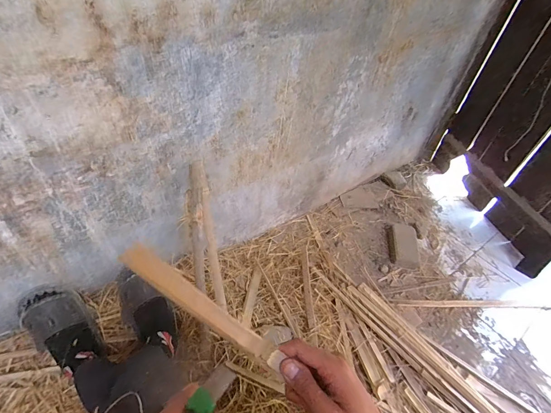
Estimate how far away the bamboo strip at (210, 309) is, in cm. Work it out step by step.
Edge pixels: (127, 250), (279, 365)
True span ≈ 18.1 cm
Apparent span = sqrt((279 - 127)^2 + (365 - 250)^2) = 191 px
Focal length ≈ 300 px
Distance from the camera = focal length * true span / apparent span = 300 * 18.1 / 191 = 28.4 cm
